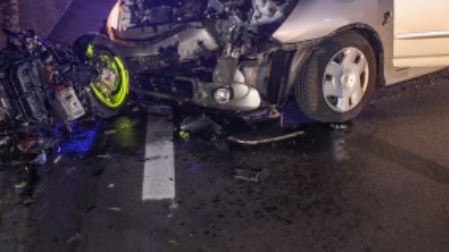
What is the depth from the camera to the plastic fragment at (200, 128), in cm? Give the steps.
Edges: (178, 129), (222, 129)
Actual span across the line of sight ≈ 37.3 cm
Apparent span = 222 - 178 = 44 px
Focal length ≈ 700 px
Distance = focal length * actual span / apparent span = 700 * 37.3 / 44 = 593.4 cm
